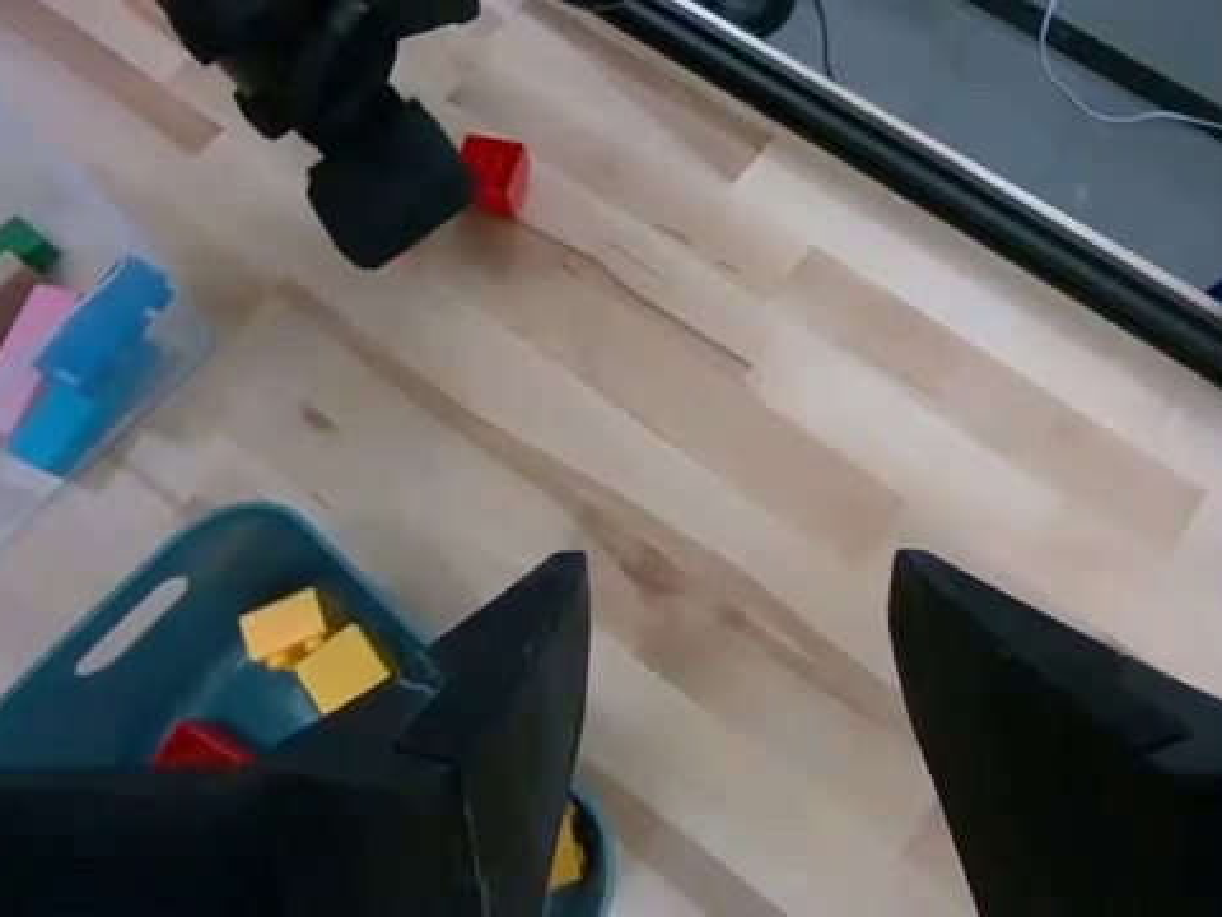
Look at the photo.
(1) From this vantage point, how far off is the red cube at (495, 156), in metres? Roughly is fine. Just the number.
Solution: 0.42
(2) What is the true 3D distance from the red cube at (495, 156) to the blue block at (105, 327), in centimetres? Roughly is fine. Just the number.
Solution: 20
